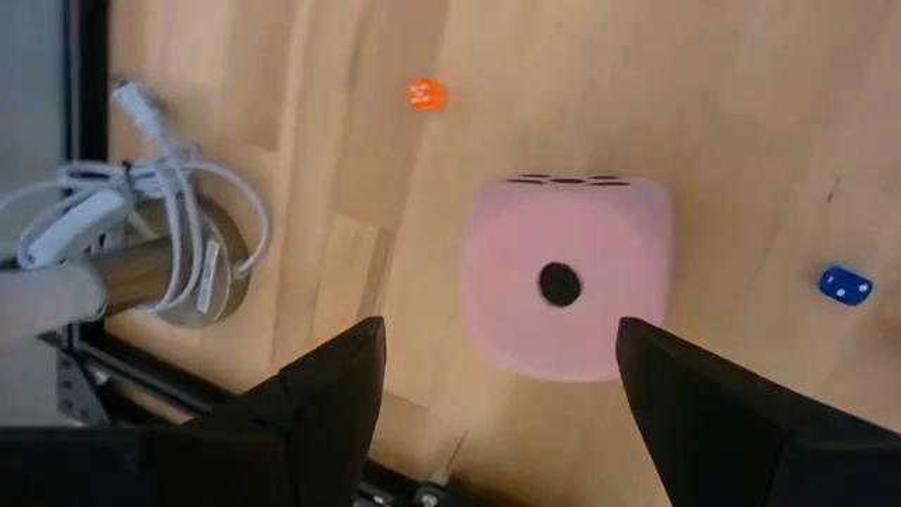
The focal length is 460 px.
Coming at the orange die at 427,97 from the same side as the pink die at 606,251: is that the left or right in the camera image?
Answer:
right
One person says the orange die at 427,97 is left of the pink die at 606,251 in the camera view; another says right. Which word did the correct person use: right or left?
Answer:
left
If the pink die at 606,251 were picked up and set down right beside the orange die at 427,97, would it have moved mostly away from the camera or toward the camera?
Answer:
away from the camera
Suppose the pink die at 606,251 and the orange die at 427,97 were shifted, keeping their distances from the camera, so it looked straight through both. Which would be in front, the orange die at 427,97 or the pink die at 606,251?
Answer:
the pink die
